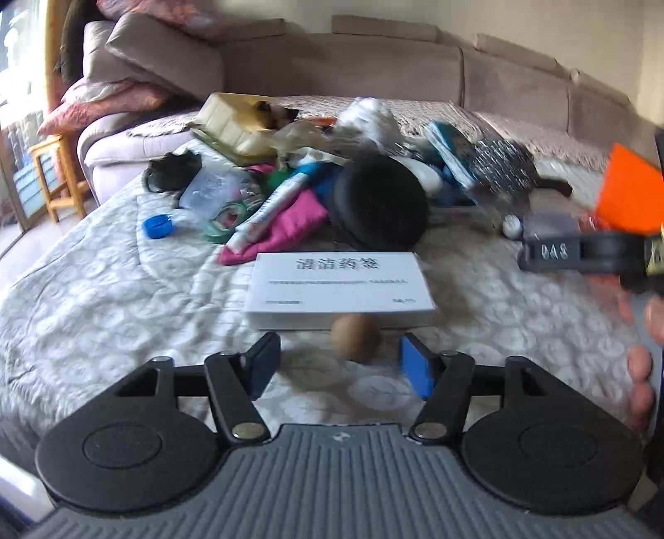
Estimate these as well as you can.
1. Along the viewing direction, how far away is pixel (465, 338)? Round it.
It's roughly 6 inches from the lens.
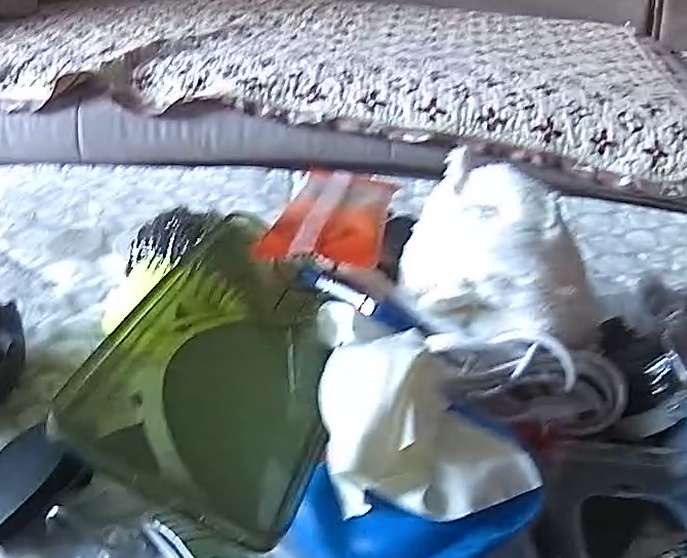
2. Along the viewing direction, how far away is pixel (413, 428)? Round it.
It's roughly 8 inches from the lens.
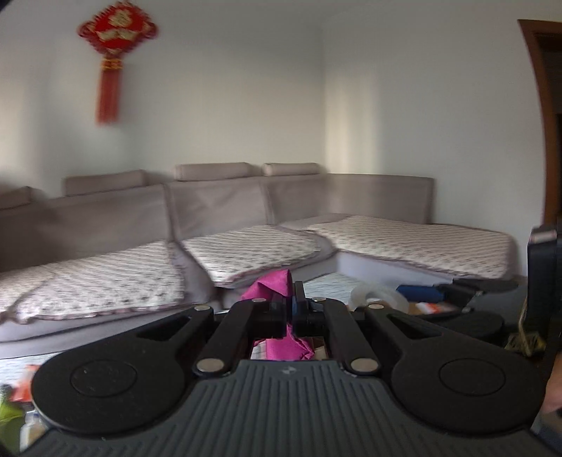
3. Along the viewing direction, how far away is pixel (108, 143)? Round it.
It's roughly 51 inches from the lens.
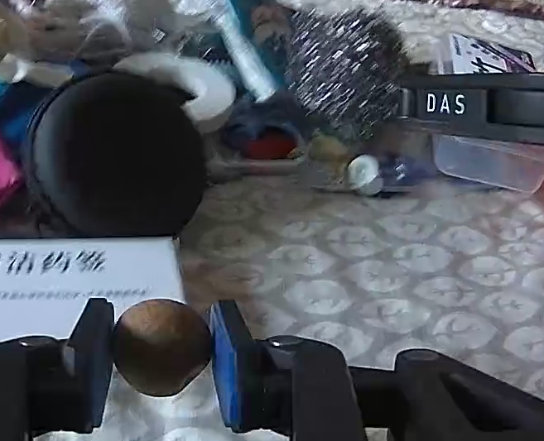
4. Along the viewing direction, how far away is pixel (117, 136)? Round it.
It's roughly 9 inches from the lens.
